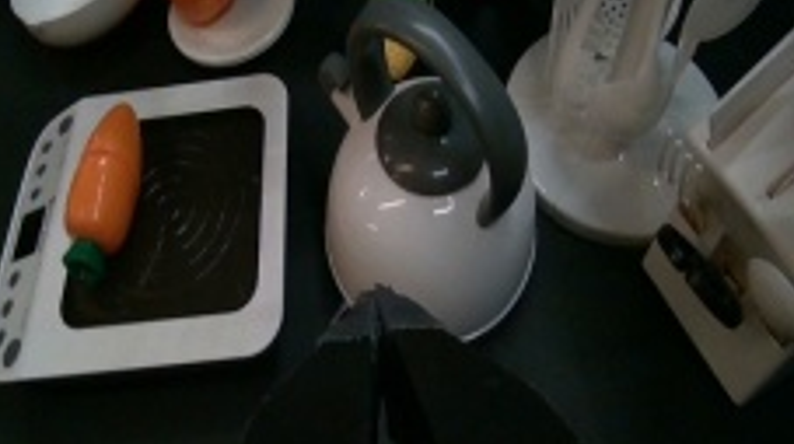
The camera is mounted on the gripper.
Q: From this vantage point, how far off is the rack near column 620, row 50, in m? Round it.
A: 0.28
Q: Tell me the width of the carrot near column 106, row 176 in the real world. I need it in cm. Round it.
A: 3
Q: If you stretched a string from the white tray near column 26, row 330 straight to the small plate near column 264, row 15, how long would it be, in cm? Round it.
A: 23
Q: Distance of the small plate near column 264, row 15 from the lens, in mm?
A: 412
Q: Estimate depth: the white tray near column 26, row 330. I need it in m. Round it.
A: 0.30
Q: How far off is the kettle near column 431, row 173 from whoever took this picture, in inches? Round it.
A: 10
